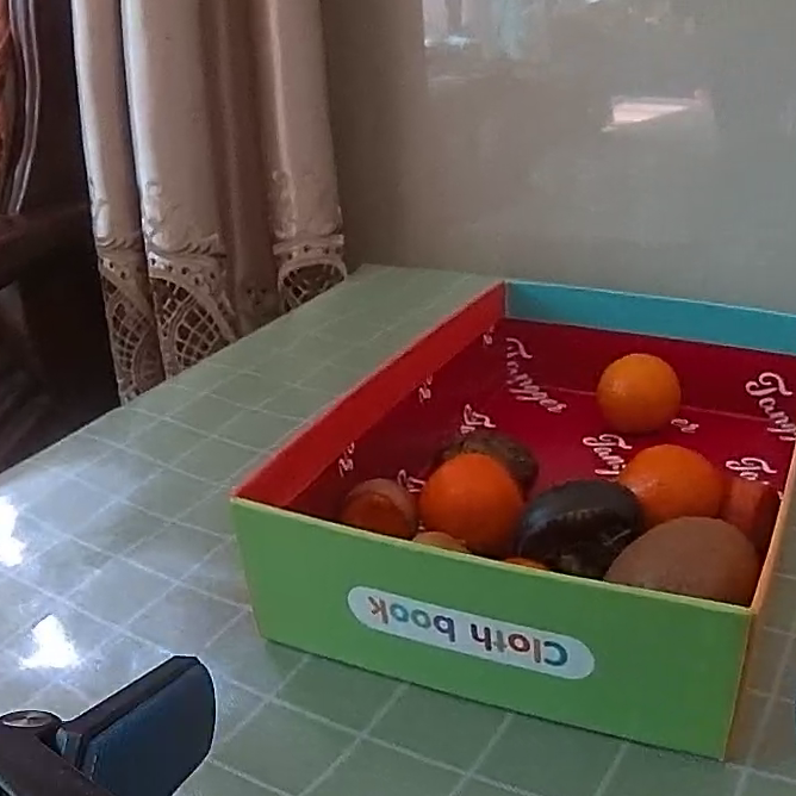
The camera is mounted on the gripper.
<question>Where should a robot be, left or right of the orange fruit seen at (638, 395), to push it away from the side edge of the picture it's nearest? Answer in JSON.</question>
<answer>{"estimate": "right"}</answer>
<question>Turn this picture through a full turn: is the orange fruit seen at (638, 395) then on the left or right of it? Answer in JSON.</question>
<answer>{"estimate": "right"}</answer>
